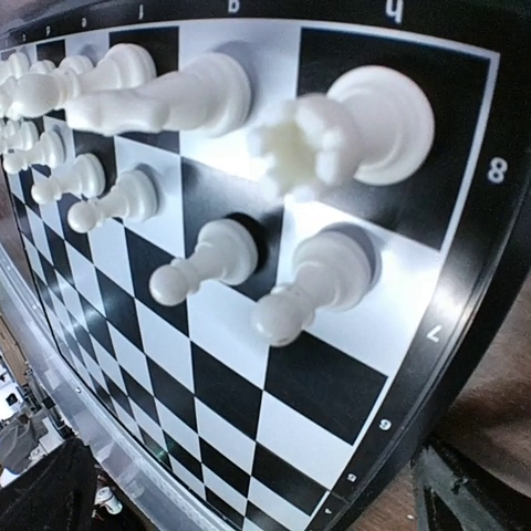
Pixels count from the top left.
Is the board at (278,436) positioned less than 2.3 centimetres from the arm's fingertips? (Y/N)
N
